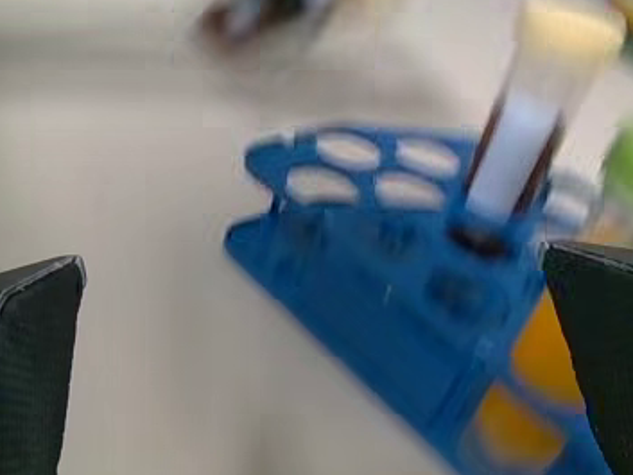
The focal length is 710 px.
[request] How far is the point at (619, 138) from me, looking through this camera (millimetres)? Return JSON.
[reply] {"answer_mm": 174}
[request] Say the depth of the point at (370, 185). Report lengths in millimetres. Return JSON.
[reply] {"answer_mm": 268}
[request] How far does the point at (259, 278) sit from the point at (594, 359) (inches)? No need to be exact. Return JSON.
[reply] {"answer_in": 7}
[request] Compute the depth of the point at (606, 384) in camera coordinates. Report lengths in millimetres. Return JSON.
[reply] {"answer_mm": 89}
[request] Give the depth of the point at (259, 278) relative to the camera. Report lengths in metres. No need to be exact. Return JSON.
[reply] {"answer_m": 0.26}
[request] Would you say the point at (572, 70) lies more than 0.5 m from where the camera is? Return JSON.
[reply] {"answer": false}
